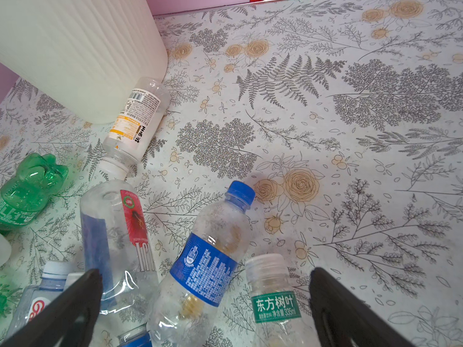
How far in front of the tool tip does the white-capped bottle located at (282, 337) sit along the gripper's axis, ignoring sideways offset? ~3.1 cm
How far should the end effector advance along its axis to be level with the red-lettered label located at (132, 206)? ~14.8 cm
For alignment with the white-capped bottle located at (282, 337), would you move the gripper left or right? right
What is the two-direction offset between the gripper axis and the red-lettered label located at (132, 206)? left: 8.7 cm, down: 7.6 cm
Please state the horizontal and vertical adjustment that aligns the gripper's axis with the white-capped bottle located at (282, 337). right: 6.3 cm, down: 10.8 cm
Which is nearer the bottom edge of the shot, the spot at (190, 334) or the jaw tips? the spot at (190, 334)
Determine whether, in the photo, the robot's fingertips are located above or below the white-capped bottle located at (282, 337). above
